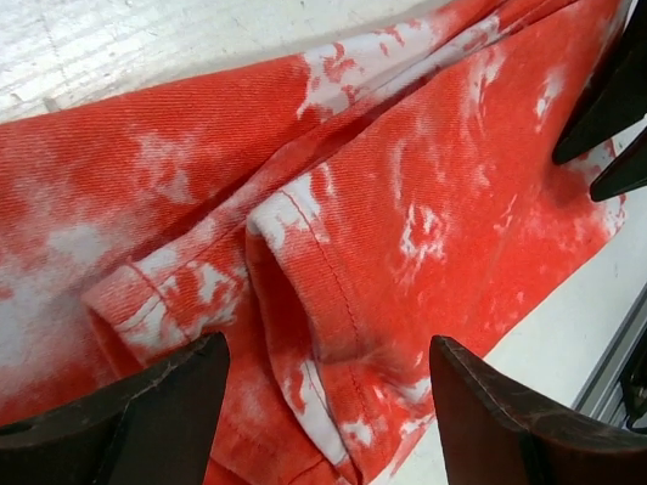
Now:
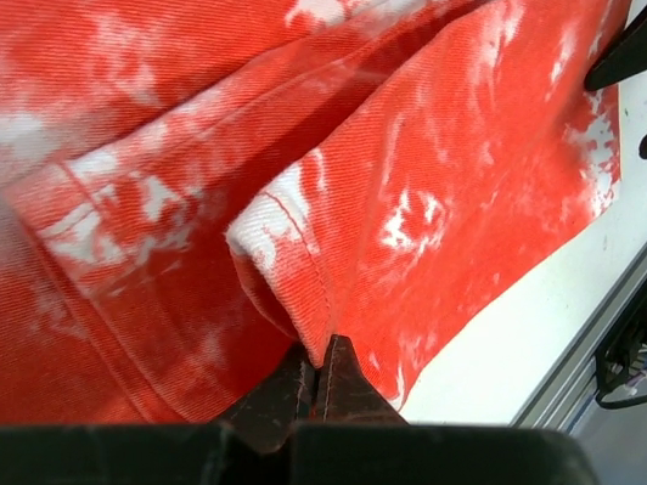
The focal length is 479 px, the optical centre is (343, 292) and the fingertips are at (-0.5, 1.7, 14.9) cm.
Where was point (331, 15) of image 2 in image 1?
[337, 103]
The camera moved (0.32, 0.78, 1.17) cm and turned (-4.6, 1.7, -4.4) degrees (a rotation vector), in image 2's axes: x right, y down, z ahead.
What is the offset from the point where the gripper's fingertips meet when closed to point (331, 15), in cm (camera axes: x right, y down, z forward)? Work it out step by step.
In image 1: (337, 103)
Lens distortion: small
Corrected for the turn = (337, 103) rotated by (4.6, -1.7, 4.4) degrees = (339, 56)
Disparity in y = 56 − 15 = 41 px
Pixels from centre = 56 − 292 = -236 px
Depth = (focal length × move down − pixels from centre × move ahead) / disparity = (479 × 0.78 − (-236) × 1.17) / 41 = (373.62 − (-276.12)) / 41 = 649.74 / 41 = 15.8 cm
Right of the camera = (x − centre x) × depth / focal length = (331 − 343) × 15.8 / 479 = -0.4 cm
Down from the camera = (y − centre y) × depth / focal length = (15 − 292) × 15.8 / 479 = -9.1 cm
From the fingertips = (right, down, depth) − fingertips = (-0.4, -9.1, 15.8) − (-0.5, 1.7, 14.9) = (0.1, -10.8, 0.9) cm
Is that point where the fingertips would close? no
